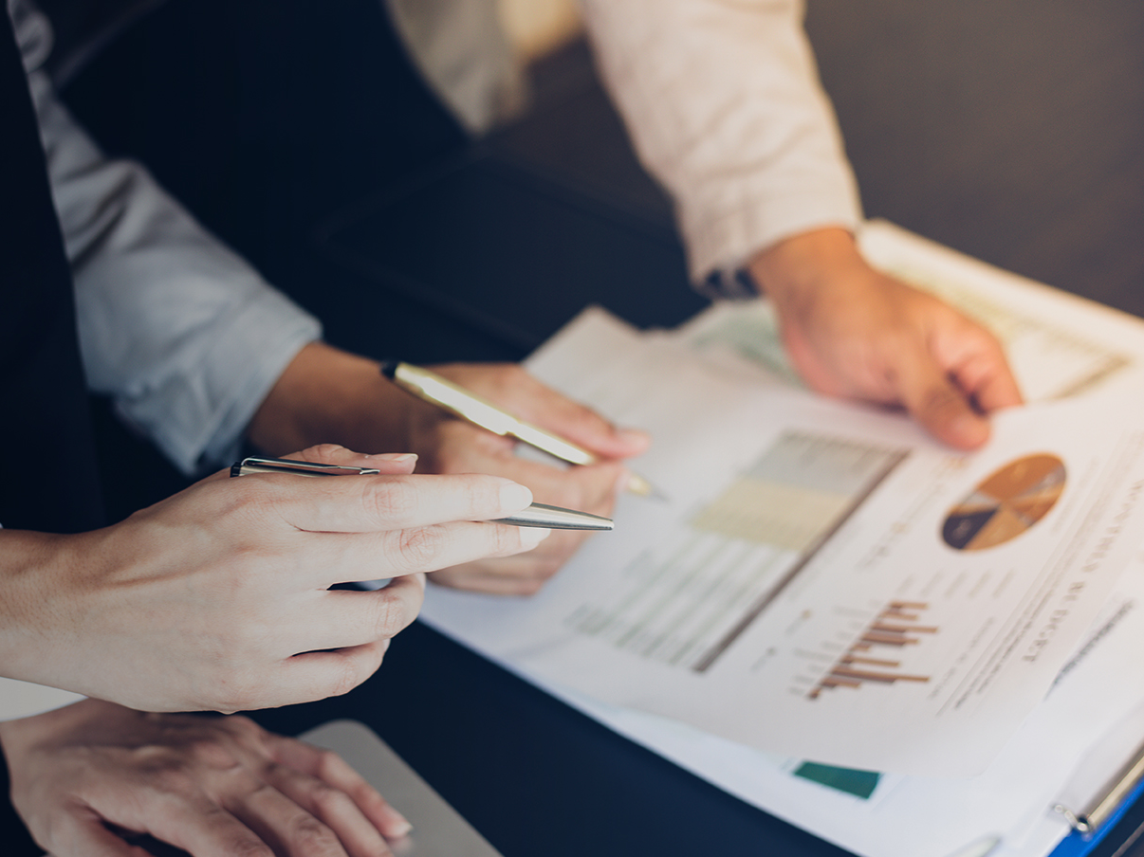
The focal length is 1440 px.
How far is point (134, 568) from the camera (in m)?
0.412
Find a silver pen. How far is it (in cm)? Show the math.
Location: (518, 519)
Opposite edges: (238, 462), (612, 525)
Size in the image = sqrt((612 - 238)^2 + (525 - 462)^2) = 379 px
Real size: about 11.1 cm
Distance from the camera = focal length * real size / size in the image = 1440 * 11.1 / 379 = 42.2 cm
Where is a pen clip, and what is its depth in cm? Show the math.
Location: (294, 467)
Opposite edges: (233, 466), (379, 472)
Size in the image = sqrt((379 - 233)^2 + (472 - 466)^2) = 146 px
Real size: about 4.2 cm
Distance from the camera = focal length * real size / size in the image = 1440 * 4.2 / 146 = 41.4 cm
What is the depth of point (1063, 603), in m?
0.496
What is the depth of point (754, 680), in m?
0.510
